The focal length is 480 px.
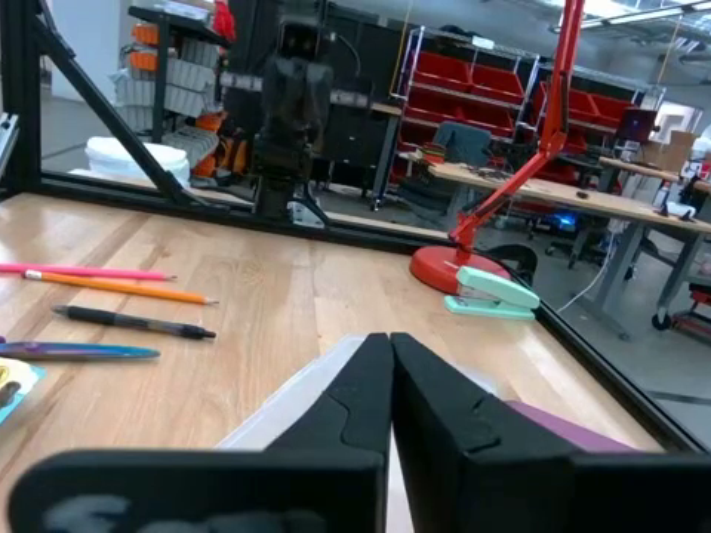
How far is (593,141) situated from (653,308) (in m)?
1.900

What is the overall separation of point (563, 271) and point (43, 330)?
407.8 cm

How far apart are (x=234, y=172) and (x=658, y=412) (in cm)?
406.4

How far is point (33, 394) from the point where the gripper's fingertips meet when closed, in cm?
31.2

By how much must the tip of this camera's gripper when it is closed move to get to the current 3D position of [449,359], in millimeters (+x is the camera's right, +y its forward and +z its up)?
(88, 380, -75)

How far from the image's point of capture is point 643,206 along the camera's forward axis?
9.422ft

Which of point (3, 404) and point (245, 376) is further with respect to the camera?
point (245, 376)

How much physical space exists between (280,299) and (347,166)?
14.326 feet

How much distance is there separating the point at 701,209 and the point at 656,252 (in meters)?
0.514

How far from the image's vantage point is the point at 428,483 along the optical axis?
0.074 meters

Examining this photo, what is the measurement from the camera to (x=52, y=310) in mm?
411

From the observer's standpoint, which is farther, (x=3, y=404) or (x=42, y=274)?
(x=42, y=274)

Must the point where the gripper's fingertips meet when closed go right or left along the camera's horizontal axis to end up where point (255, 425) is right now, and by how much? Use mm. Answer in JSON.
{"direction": "left", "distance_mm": 68}

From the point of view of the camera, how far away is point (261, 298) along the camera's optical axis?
0.525 metres

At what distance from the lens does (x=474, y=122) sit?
15.156 feet

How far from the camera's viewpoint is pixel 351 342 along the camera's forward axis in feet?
1.368

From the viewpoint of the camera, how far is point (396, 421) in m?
0.090

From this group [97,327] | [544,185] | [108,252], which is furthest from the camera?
[544,185]

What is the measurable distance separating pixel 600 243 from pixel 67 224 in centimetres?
455.5

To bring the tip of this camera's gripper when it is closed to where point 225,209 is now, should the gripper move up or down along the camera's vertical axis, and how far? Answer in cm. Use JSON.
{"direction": "up", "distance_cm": 10.5}

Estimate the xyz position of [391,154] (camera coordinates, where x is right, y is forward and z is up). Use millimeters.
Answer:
(334, 4512, 1044)

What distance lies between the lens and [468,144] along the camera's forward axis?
331.9 cm

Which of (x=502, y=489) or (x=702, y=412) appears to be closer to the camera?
(x=502, y=489)

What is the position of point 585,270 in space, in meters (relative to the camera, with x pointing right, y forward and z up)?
(1.945, 4.114, -0.032)

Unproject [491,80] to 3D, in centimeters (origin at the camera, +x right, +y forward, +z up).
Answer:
(126.5, 454.1, 174.2)

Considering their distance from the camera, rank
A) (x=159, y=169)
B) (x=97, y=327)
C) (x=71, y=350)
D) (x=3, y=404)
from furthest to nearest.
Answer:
(x=159, y=169)
(x=97, y=327)
(x=71, y=350)
(x=3, y=404)

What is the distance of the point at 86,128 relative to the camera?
441.7 centimetres
